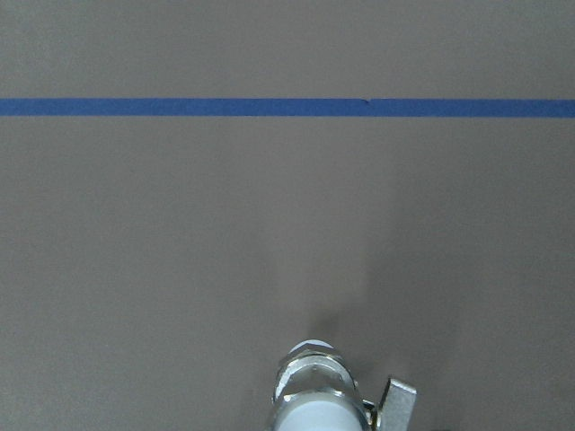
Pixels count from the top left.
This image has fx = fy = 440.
Depth to the surface at (148, 137), please. Use mm. Looking through the camera, the surface at (148, 137) is about 249 mm away.
camera to the surface at (27, 326) distance pls
Use mm. In camera coordinates, the surface at (27, 326) has a depth of 251 mm.
How far away from the viewer does the surface at (62, 318) sit? Use mm. The surface at (62, 318) has a depth from the camera of 250 mm.
Tell me how far it is between the surface at (62, 318) and the surface at (170, 363). Use mm. The distance from the surface at (62, 318) to the surface at (170, 363) is 67 mm.
